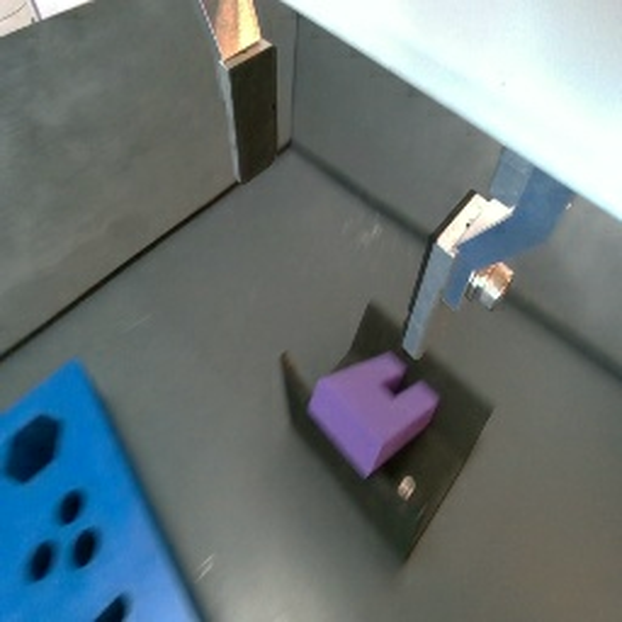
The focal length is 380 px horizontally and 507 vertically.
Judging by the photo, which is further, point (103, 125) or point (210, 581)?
point (103, 125)

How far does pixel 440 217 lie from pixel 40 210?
0.43 metres

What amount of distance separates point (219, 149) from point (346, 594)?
404 millimetres

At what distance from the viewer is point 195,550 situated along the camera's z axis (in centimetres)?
28.1

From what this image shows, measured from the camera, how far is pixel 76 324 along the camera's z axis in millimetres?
403

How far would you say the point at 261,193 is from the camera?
0.50 meters

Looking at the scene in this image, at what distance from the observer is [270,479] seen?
30.4 cm

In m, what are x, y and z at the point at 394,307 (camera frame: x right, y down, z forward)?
(0.092, -0.005, 0.386)

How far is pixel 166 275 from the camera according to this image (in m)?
0.43

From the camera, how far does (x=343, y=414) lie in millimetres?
241

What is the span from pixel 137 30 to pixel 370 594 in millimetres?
498

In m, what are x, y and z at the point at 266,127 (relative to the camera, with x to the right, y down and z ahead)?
(-0.016, -0.059, 0.160)

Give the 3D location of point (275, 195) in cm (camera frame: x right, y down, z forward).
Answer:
(-3.6, -11.4, 49.3)

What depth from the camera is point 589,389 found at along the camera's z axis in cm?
32.5

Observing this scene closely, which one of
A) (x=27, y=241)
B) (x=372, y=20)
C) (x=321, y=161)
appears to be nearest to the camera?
(x=372, y=20)

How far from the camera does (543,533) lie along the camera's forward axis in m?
0.27

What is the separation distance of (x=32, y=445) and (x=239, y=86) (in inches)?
11.11

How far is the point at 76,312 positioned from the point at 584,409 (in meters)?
0.50

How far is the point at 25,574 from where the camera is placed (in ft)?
0.76

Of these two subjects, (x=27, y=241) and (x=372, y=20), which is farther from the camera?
(x=27, y=241)

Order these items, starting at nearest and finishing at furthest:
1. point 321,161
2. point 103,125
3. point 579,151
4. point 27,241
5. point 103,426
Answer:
point 579,151 < point 103,426 < point 27,241 < point 103,125 < point 321,161

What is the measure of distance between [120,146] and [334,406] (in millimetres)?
352

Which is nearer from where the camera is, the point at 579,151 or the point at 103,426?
the point at 579,151
